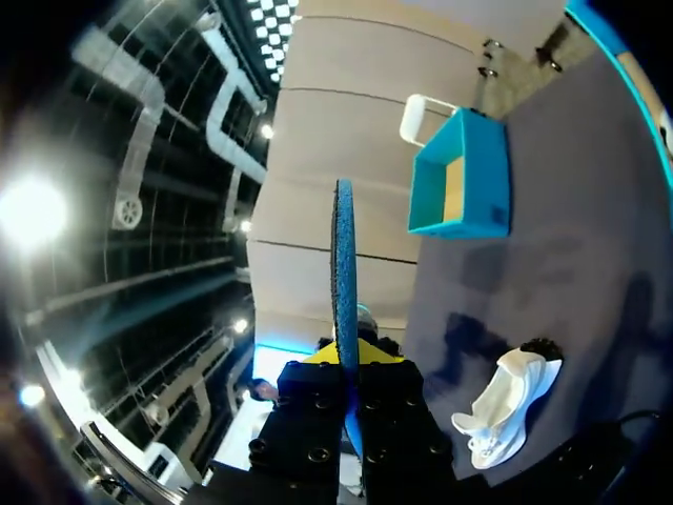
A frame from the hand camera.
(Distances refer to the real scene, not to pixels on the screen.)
[request] distance pixel (294,221) and pixel (176,153)
[reply] 11.4 feet
[request] Are the camera and pixel (294,221) less than 10 feet apart? (yes/no)
[reply] yes
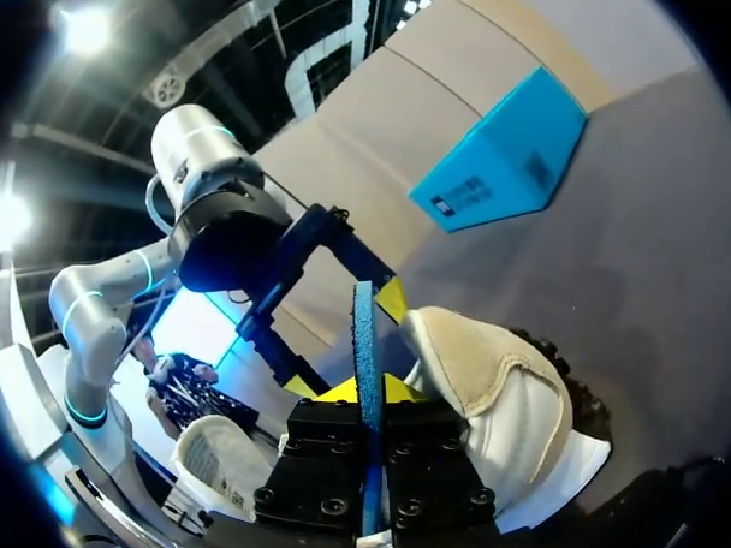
[request] distance pixel (296,308) and pixel (576,197)
[reply] 6.1 feet
[request] Are the camera and pixel (457,161) less than 2 feet apart? (yes/no)
[reply] yes
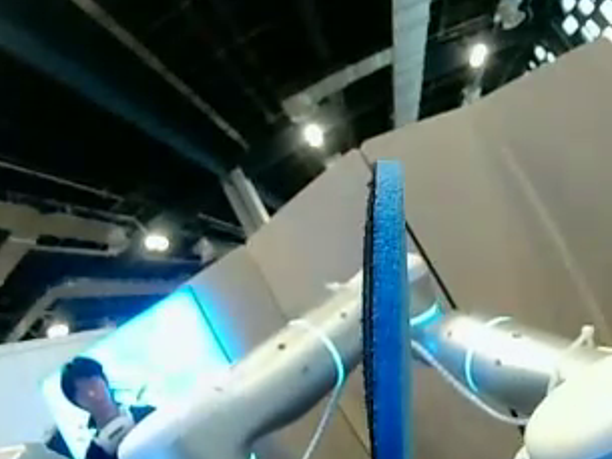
[request] distance pixel (273,95) and pixel (508,295)
[reply] 16.1 feet
[request] Are the camera and pixel (147,313) less than 2.9 feet apart? (yes/no)
[reply] no
